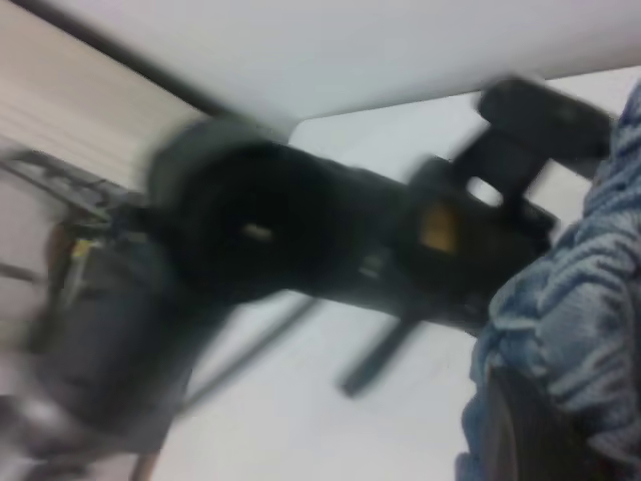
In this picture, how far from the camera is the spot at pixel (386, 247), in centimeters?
~22.0 centimeters
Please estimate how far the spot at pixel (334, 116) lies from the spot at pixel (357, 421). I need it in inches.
~16.7 inches
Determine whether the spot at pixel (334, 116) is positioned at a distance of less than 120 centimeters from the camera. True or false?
true
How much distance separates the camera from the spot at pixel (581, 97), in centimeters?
~48.6 centimeters
